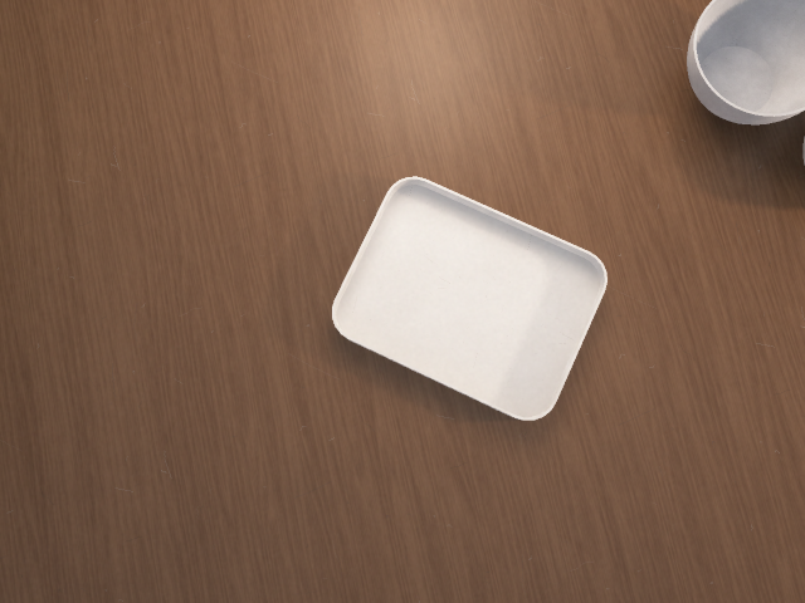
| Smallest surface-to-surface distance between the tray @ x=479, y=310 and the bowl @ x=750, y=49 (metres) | 0.15 |
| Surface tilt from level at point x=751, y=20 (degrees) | 61 |
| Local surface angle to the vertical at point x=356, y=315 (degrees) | 90 |
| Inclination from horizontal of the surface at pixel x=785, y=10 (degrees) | 74 |
